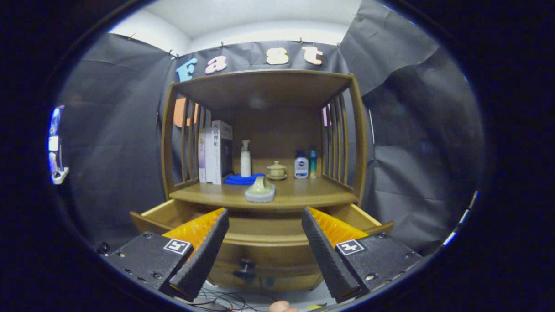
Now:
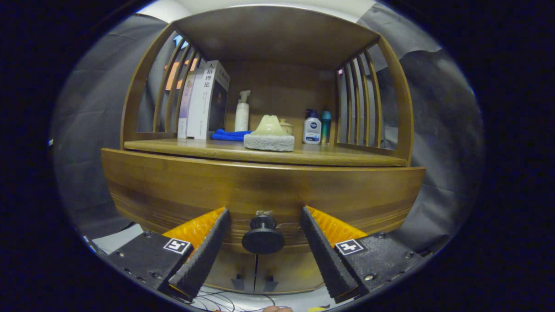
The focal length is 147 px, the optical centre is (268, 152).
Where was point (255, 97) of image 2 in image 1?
[255, 141]
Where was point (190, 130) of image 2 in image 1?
[208, 177]
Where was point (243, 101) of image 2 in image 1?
[245, 149]
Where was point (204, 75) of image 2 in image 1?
[212, 135]
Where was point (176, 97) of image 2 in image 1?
[193, 148]
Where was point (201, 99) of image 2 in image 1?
[213, 155]
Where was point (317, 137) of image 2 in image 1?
[305, 172]
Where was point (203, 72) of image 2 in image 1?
[210, 131]
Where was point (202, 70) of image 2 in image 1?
[209, 130]
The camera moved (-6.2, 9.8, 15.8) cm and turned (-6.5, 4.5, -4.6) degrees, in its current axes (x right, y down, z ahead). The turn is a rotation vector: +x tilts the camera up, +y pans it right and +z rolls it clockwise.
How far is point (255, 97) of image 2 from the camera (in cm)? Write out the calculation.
Same point in image 1: (255, 141)
Lens distortion: too large to triangulate
Depth by eye ≈ 49.5 cm
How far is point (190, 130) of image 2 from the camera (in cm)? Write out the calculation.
Same point in image 1: (208, 177)
Lens distortion: too large to triangulate
Depth by eye ≈ 35.5 cm
